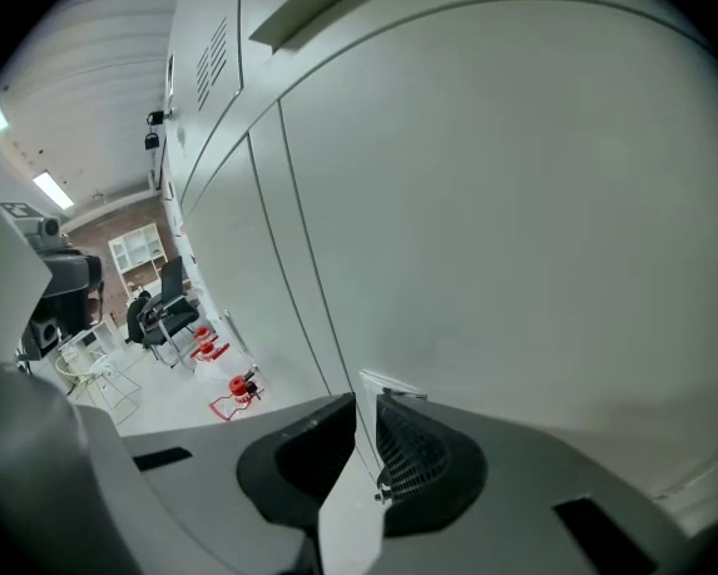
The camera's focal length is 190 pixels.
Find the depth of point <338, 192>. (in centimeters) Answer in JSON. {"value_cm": 8.0}
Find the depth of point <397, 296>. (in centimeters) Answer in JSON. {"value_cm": 8.5}
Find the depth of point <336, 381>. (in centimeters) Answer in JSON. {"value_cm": 14.8}
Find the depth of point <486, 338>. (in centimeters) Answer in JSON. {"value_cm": 6.7}
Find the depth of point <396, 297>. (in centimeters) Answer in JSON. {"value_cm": 8.5}
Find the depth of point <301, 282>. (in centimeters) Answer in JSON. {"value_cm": 12.2}
